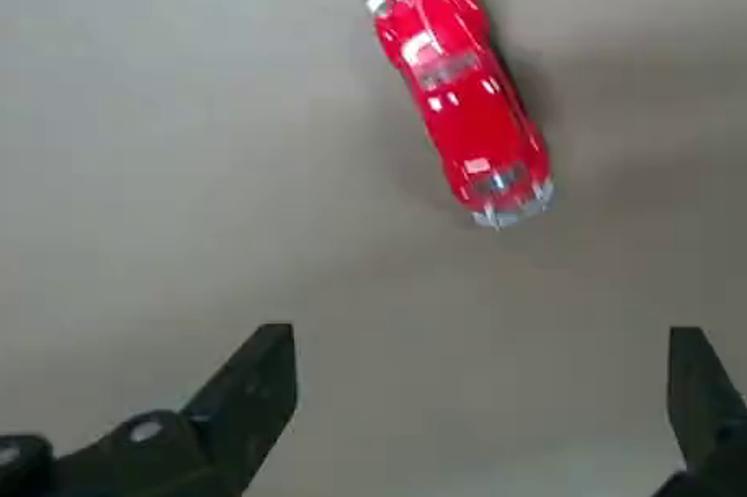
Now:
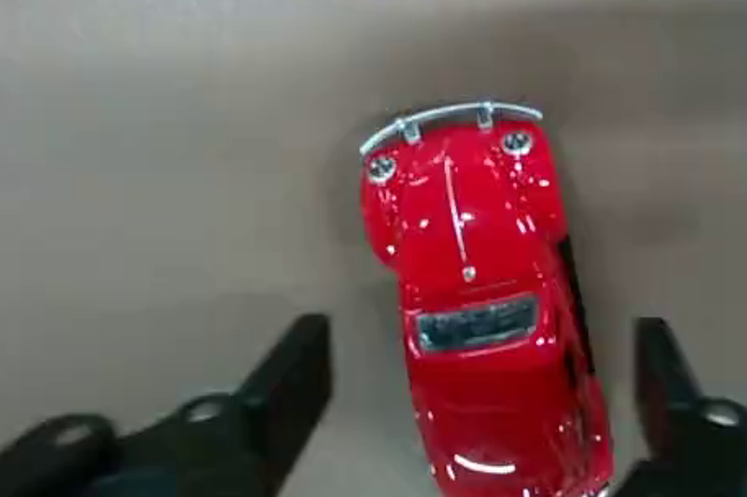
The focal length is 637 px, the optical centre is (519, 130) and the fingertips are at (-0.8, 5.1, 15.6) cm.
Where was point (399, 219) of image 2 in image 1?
[394, 39]
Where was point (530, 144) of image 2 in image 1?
out of view
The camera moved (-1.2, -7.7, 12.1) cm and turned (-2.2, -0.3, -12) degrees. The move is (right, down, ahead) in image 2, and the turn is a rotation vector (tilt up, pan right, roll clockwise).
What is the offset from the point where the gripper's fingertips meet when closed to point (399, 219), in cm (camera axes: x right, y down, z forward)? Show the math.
Match in image 1: (394, 39)
Lens distortion: small
Without the rotation = (394, 39) rotated by (2.2, 0.3, 12) degrees = (421, -10)
Parallax in y = -10 - 219 = -229 px
Pixels from centre = -10 - 130 = -140 px
Depth = (focal length × move down - pixels from centre × move ahead) / parallax = (637 × (-7.7) - (-140) × 12.1) / (-229) = (-4904.9 - (-1694)) / (-229) = -3210.9 / (-229) = 14.0 cm
Right of the camera = (x - centre x) × depth / focal length = (399 - 519) × 14.0 / 637 = -2.6 cm
Down from the camera = (y - centre y) × depth / focal length = (219 - 130) × 14.0 / 637 = 2.0 cm
Offset = (right, down, depth) - fingertips = (-2.6, 2.0, 14.0) - (-0.8, 5.1, 15.6) = (-1.8, -3.1, -1.6) cm
If I closed now, would that point be between the fingertips? no
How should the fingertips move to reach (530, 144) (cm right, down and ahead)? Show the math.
Match in image 1: out of view, so can't triangulate
Depth ≈ 14.2 cm
Right of the camera = (x - centre x) × depth / focal length = (530 - 519) × 14.2 / 637 = 0.2 cm
Down from the camera = (y - centre y) × depth / focal length = (144 - 130) × 14.2 / 637 = 0.3 cm
Offset = (right, down, depth) - fingertips = (0.2, 0.3, 14.2) - (-0.8, 5.1, 15.6) = (1.0, -4.8, -1.4) cm
If I closed now, would that point be between the fingertips? no
